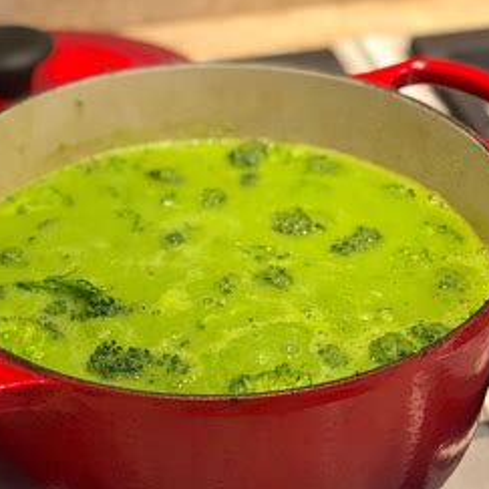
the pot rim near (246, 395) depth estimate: 71.2 cm
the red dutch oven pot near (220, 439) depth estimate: 72.7 cm
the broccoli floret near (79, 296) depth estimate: 85.3 cm
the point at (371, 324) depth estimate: 83.7 cm
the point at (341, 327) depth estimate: 83.6 cm
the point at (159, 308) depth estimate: 85.0 cm
